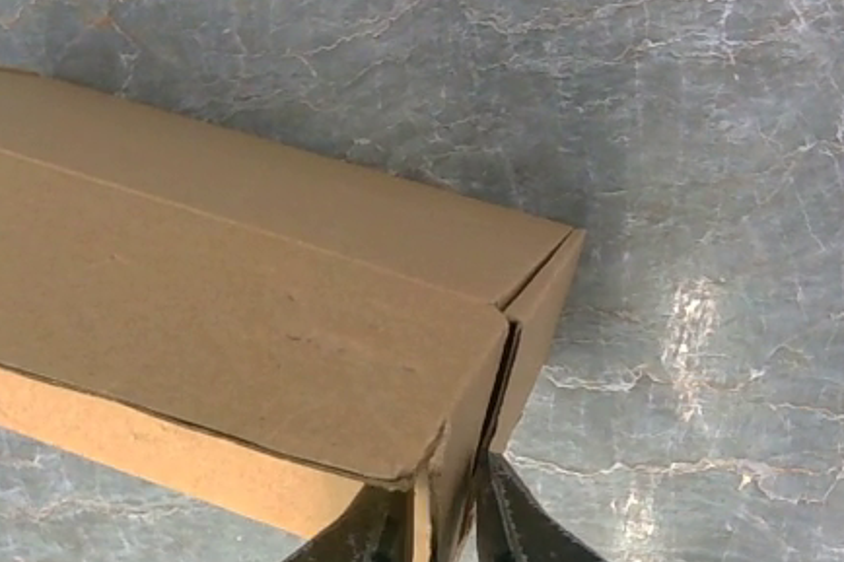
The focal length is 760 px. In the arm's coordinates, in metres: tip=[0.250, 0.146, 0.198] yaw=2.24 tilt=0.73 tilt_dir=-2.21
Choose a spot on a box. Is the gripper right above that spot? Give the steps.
Box: pixel (265, 327)
Where the gripper would land: (442, 469)
Error right in the image ~ -0.029 m
Error up in the image ~ 0.029 m
Image right, in the arm's axes = (cos(yaw), sin(yaw)) = (cos(2.24), sin(2.24)) = (-0.620, 0.784)
Image up, in the arm's axes = (-sin(yaw), cos(yaw)) = (-0.784, -0.620)
Move = error right * image right + error up * image up = -0.029 * (-0.620, 0.784) + 0.029 * (-0.784, -0.620) = (-0.005, -0.041) m
New position = tip + move = (0.250, 0.146) + (-0.005, -0.041) = (0.245, 0.105) m
Distance to move = sqrt((-0.005)**2 + (-0.041)**2) = 0.041 m
Lined up (within 0.02 m)? 0.041 >= 0.02, so no
